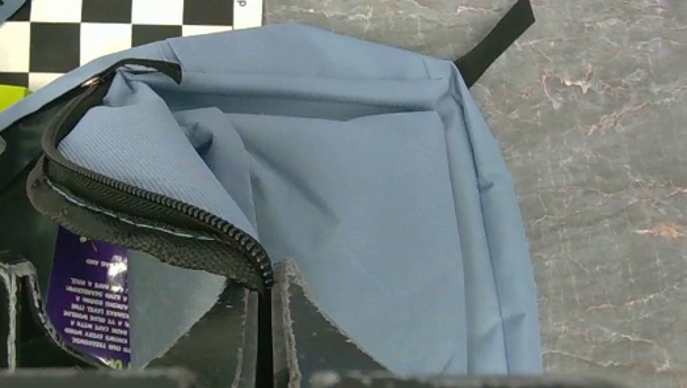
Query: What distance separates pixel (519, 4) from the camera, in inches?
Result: 17.3 in
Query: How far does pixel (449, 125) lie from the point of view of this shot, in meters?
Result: 0.368 m
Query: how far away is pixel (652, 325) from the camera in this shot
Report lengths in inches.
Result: 17.6 in
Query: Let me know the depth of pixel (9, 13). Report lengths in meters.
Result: 0.380 m
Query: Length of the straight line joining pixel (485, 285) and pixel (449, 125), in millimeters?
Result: 102 mm
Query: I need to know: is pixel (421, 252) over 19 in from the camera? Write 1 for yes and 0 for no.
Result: 0
